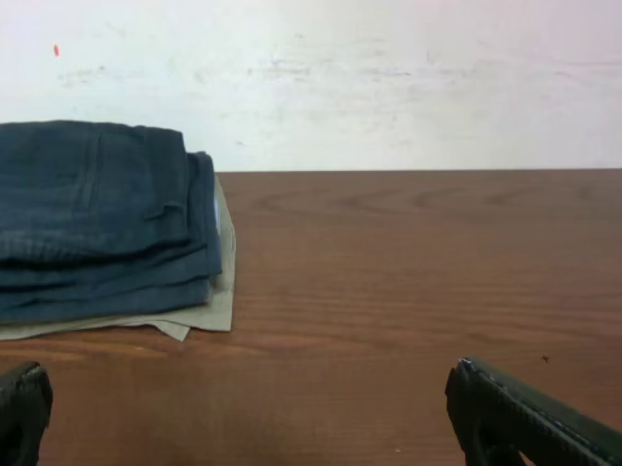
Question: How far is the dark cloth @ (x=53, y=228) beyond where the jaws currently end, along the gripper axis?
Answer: ~22.5 cm

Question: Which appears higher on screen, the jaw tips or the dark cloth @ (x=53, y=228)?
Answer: The dark cloth @ (x=53, y=228)

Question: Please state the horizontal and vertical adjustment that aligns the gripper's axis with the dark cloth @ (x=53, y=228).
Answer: Left: 15.4 cm, down: 6.9 cm

